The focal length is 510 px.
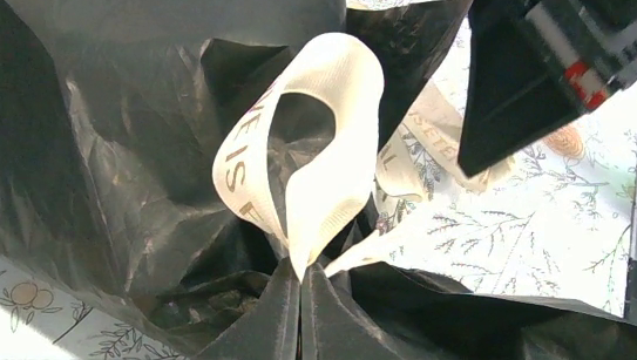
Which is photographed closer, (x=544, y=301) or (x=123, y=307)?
(x=123, y=307)

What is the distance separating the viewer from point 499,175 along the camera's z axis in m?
0.311

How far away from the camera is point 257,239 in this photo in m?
0.161

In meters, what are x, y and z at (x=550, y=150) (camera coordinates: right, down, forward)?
(0.166, -0.021, 0.364)

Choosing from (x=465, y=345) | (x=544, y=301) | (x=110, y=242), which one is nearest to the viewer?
(x=110, y=242)

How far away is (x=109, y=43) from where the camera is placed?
0.147 m

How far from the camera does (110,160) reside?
5.69 inches

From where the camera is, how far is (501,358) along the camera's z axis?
0.194 m

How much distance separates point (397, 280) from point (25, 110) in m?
0.139

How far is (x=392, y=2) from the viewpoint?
0.413 metres

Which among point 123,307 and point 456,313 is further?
point 456,313

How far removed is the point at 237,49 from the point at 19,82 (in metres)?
0.064

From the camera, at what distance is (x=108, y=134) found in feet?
0.476

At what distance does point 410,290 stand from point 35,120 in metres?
0.141

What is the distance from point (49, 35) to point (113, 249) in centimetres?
6.3

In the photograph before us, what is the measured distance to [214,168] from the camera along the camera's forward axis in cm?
14.9

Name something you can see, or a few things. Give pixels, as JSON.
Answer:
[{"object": "cream ribbon", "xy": [329, 133]}]

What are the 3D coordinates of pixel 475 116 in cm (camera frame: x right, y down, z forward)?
(8.1, -3.2, 26.4)
